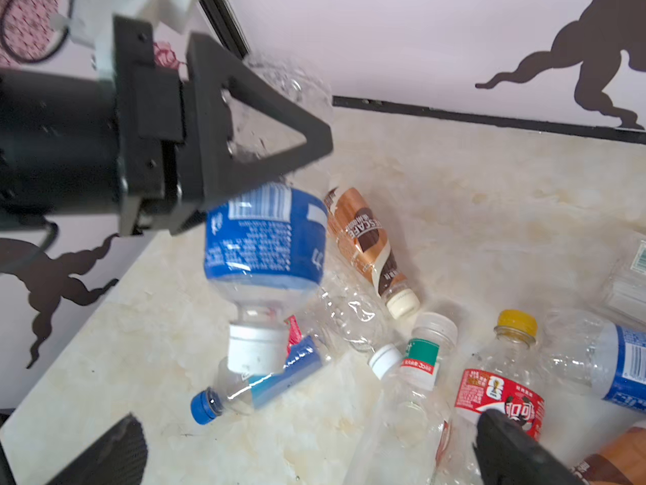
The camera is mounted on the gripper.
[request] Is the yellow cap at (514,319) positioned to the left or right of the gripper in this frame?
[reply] Right.
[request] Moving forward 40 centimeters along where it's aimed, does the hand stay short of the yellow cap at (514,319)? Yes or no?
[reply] No.
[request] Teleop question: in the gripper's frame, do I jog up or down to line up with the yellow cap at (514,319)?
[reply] Down.
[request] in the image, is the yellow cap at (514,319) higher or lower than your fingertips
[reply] Higher.
